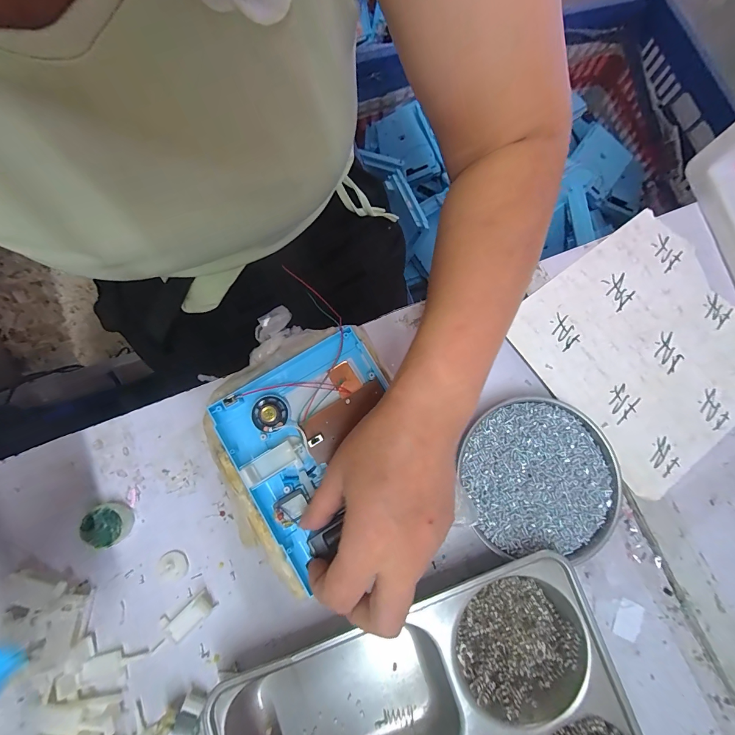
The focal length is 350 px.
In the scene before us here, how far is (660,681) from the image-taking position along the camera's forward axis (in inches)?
11.27

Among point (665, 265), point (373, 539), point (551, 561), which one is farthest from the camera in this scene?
point (665, 265)

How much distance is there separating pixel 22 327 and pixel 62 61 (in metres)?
0.914

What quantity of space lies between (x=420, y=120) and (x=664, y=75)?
616mm

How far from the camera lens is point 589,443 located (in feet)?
1.007

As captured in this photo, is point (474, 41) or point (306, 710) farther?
point (306, 710)

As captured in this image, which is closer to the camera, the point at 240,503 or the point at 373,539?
the point at 373,539

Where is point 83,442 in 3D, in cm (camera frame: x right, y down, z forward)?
(-24.8, 6.6, 30.5)

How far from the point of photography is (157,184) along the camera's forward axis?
0.195 m

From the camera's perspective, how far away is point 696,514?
30.9cm

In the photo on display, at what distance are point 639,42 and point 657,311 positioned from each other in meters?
0.971

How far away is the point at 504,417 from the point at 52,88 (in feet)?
1.134

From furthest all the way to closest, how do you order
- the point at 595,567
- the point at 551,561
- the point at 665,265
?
the point at 665,265 > the point at 595,567 > the point at 551,561

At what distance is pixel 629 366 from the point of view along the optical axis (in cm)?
33.6

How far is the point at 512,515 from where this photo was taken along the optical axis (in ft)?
0.966

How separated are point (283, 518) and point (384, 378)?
13.0 cm

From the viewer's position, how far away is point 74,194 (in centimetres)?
18.0

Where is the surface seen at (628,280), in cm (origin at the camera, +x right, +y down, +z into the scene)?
(26.3, -8.8, 35.2)

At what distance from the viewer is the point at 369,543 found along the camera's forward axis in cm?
18.3

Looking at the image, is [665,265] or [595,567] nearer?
[595,567]

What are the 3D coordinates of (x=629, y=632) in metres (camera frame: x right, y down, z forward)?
(0.221, 0.223, 0.293)

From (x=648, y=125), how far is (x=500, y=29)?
3.365 feet

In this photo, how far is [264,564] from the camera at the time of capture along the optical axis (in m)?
0.292
